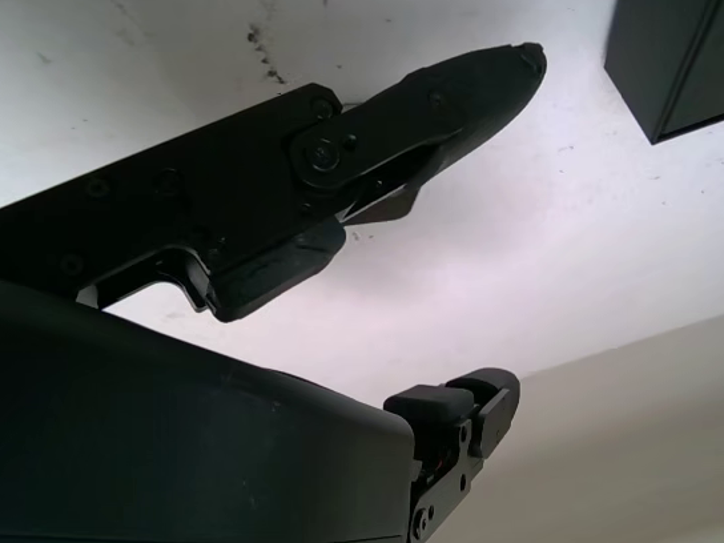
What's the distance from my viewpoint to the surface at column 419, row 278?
0.325 m

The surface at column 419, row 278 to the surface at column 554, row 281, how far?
0.131 m

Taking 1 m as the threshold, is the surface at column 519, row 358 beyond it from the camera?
No

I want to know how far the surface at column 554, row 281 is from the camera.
0.395 m

